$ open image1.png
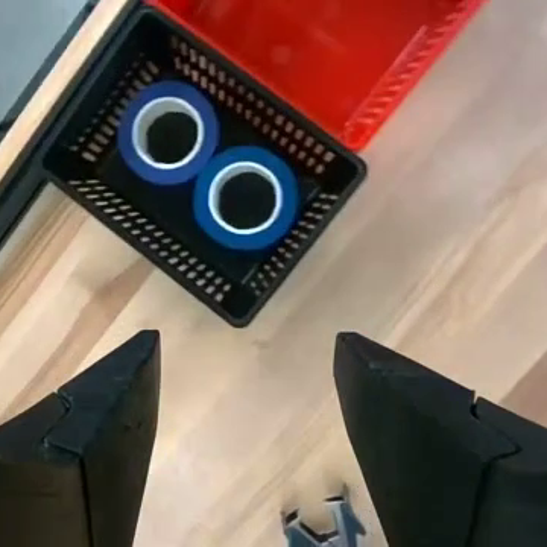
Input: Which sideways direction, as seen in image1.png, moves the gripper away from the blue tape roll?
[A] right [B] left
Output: A
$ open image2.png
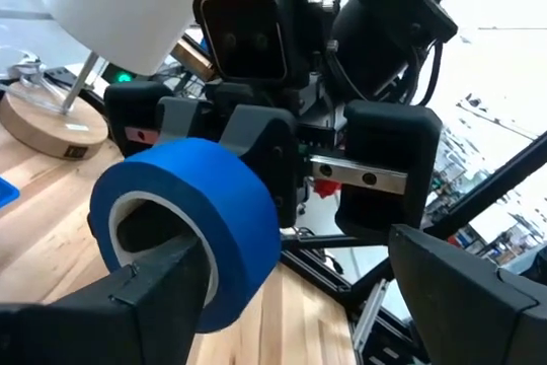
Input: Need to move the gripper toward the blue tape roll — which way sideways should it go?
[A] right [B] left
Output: B
